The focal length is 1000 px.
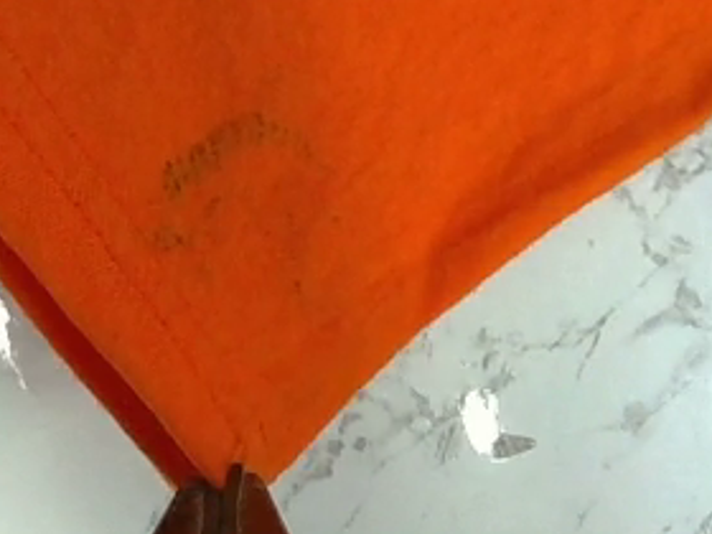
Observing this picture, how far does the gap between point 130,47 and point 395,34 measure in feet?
0.146

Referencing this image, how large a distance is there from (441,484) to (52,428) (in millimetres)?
89

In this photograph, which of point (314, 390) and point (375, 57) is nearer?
point (375, 57)

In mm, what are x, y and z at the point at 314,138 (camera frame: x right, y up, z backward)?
(-8, 22, -174)

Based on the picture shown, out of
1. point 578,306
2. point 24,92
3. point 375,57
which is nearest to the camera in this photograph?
point 24,92

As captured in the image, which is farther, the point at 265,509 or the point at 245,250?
the point at 245,250

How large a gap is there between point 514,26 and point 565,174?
0.030 metres

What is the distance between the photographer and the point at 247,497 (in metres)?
0.129

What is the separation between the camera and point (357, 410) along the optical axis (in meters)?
0.206

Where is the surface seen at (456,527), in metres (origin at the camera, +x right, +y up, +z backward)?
(0.023, -0.061, -0.231)

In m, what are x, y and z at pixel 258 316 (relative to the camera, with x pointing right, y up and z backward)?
(-0.018, -0.009, -0.182)

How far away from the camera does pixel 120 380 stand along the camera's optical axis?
173mm

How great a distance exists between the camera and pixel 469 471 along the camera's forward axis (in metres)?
0.226

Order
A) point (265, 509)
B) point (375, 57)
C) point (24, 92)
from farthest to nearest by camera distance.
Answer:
point (375, 57) > point (24, 92) > point (265, 509)

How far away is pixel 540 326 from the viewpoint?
0.215 metres

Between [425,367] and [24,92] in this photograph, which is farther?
[425,367]

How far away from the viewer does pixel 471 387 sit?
0.216 m

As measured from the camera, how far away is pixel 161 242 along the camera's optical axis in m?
0.170

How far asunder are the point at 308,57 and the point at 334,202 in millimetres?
26

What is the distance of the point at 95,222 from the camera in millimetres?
163

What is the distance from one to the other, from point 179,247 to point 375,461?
71mm

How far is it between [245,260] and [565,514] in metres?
0.114

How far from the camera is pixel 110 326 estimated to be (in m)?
0.169
